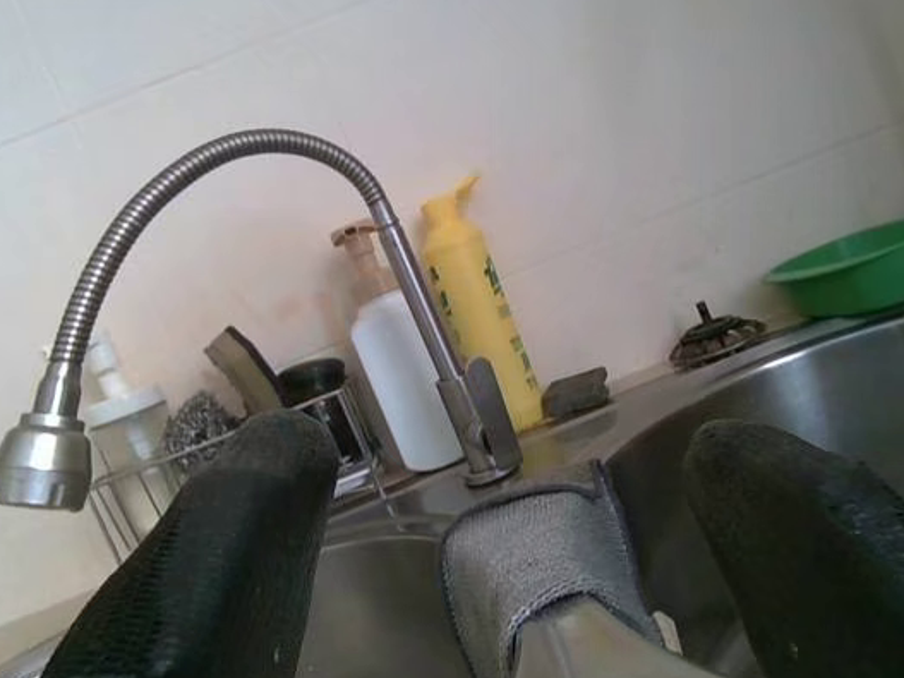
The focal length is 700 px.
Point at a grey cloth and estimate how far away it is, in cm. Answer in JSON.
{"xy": [542, 544], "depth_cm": 33.2}
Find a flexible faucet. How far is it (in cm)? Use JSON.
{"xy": [40, 467], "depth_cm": 30.1}
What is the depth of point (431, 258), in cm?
52.5
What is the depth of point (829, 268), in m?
0.475
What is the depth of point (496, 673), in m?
0.300
